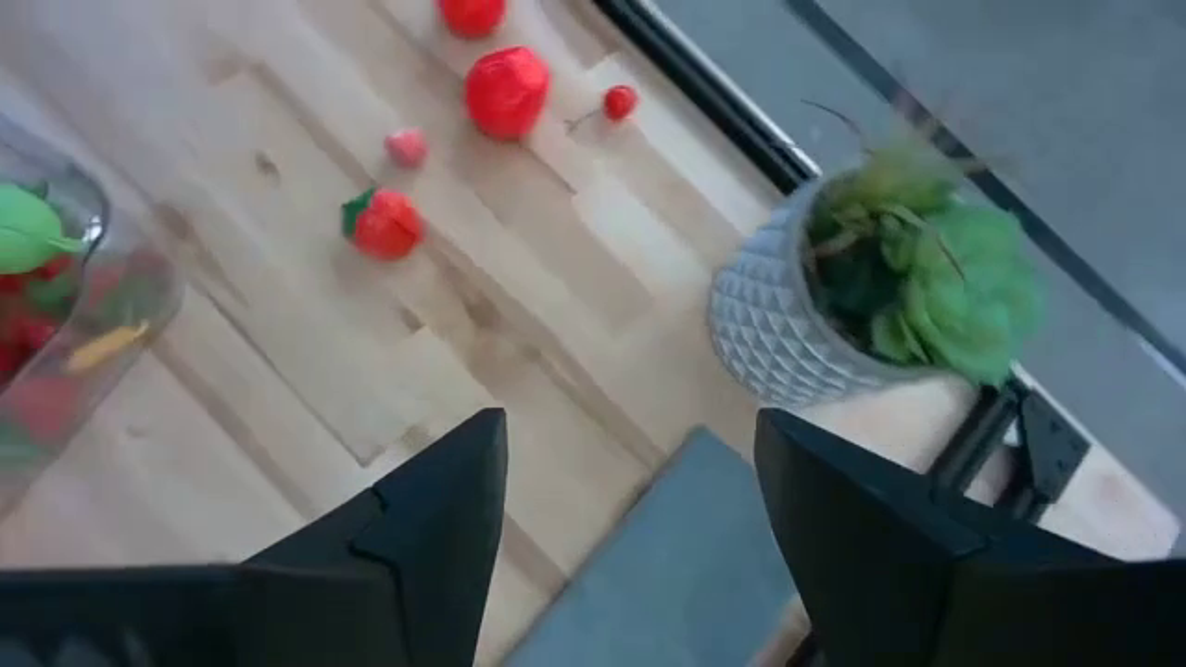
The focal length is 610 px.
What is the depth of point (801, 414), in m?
0.434
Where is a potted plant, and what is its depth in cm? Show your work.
Pixel: (875, 293)
Edges: (857, 168), (883, 385)
Span in the image = √((883 - 857)² + (385 - 168)²) = 219 px
Real span ≈ 11.3 cm
Depth = focal length × real span / span in the image = 610 × 11.3 / 219 = 31.5 cm
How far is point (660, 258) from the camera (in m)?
0.443
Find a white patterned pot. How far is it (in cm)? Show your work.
Pixel: (788, 358)
Edges: (754, 236), (842, 397)
Span in the image = √((842 - 754)² + (397 - 236)²) = 183 px
Real span ≈ 11.0 cm
Depth = focal length × real span / span in the image = 610 × 11.0 / 183 = 36.7 cm
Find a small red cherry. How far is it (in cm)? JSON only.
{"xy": [619, 104], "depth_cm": 44.6}
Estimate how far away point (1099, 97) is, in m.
1.772
